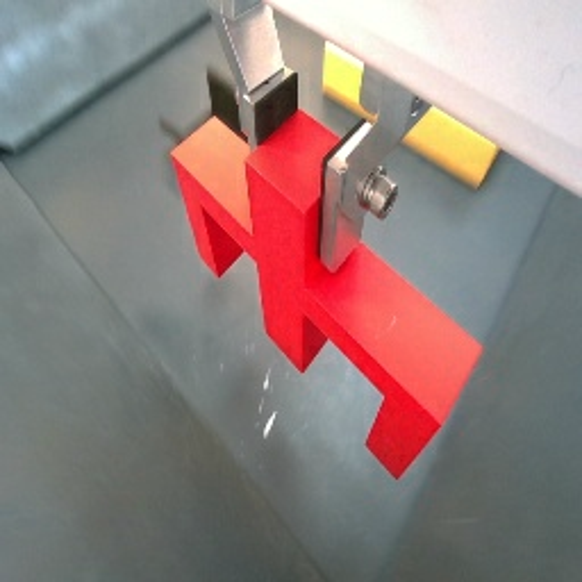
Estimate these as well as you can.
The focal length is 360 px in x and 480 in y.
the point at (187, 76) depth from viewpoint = 0.527 m
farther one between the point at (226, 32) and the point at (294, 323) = The point at (294, 323)
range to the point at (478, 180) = 0.412 m
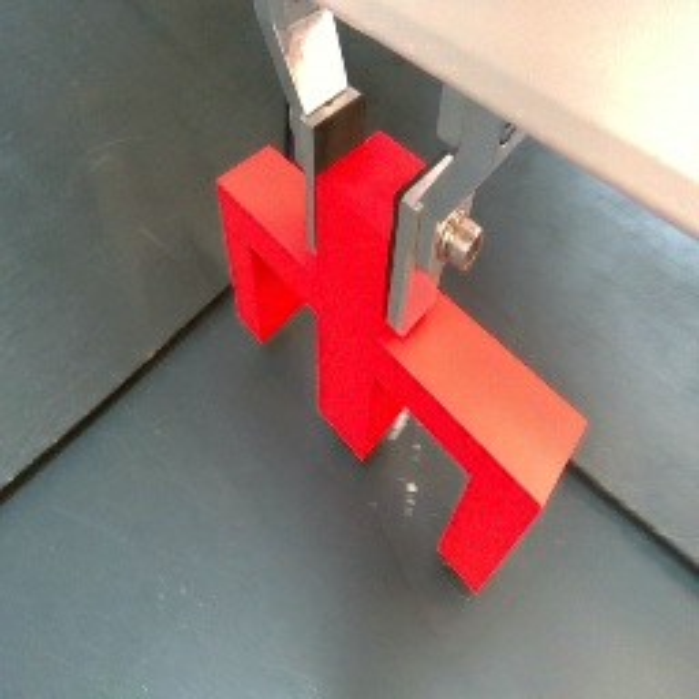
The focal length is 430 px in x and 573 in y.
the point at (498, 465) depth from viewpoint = 0.129 m
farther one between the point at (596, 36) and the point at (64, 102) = The point at (64, 102)
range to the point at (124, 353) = 0.227 m
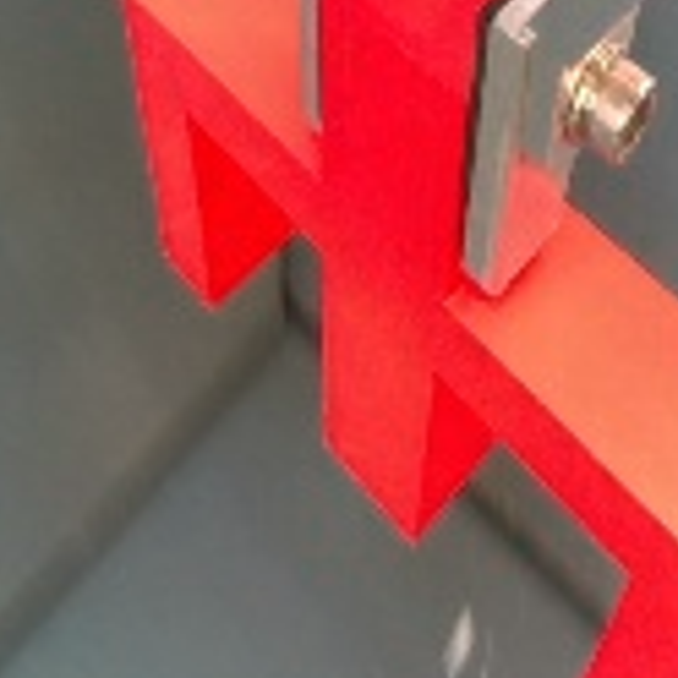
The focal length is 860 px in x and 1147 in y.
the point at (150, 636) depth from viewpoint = 0.306 m
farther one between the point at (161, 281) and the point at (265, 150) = The point at (161, 281)
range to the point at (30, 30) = 0.300 m
